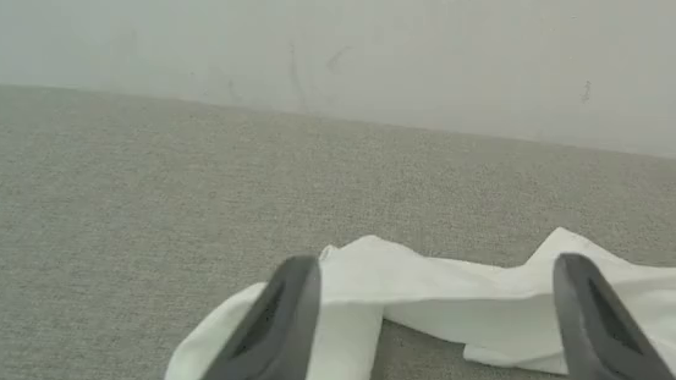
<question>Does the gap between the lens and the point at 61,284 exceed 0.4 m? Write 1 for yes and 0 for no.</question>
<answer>0</answer>
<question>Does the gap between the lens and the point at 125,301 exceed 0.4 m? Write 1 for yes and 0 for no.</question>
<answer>0</answer>
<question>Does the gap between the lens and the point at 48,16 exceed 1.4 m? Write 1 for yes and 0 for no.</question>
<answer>0</answer>
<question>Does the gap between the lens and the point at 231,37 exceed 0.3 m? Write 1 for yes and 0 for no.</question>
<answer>1</answer>
